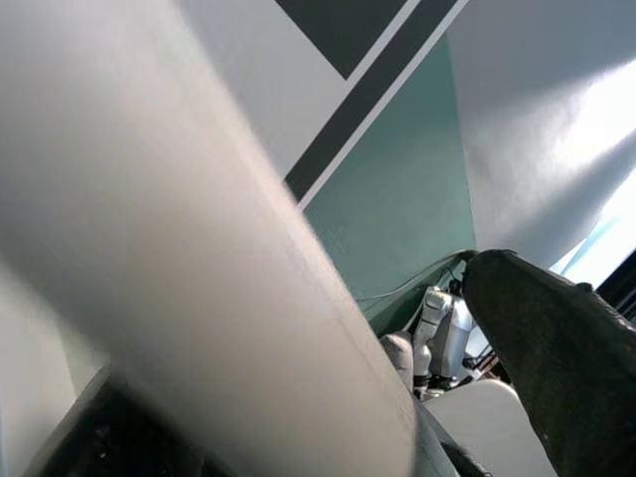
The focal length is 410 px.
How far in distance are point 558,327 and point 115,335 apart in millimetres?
83

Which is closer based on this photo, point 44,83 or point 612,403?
point 612,403

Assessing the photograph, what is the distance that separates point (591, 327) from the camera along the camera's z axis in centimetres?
6.6

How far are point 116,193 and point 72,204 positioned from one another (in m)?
0.01

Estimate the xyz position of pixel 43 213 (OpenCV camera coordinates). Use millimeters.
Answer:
(-55, -5, 82)

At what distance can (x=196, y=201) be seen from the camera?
76 millimetres

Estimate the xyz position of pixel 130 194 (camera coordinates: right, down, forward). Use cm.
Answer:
(-3.4, -0.8, 7.5)

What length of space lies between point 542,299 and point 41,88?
10.9 centimetres

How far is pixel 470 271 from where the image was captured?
100 mm

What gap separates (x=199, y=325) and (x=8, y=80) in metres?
0.07

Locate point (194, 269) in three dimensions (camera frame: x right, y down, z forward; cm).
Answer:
(-2.2, 0.5, 7.1)

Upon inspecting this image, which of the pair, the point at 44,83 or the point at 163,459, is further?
the point at 44,83

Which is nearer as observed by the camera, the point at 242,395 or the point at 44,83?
the point at 242,395

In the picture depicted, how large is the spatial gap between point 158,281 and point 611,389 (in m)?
0.07

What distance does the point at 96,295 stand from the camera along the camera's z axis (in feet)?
0.27

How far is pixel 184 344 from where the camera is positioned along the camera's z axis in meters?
0.07

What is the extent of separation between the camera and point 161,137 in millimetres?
83

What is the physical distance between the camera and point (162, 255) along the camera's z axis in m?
0.07

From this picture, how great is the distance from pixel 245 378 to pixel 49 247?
58mm

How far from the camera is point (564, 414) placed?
66mm

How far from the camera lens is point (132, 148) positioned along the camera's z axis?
7.9cm
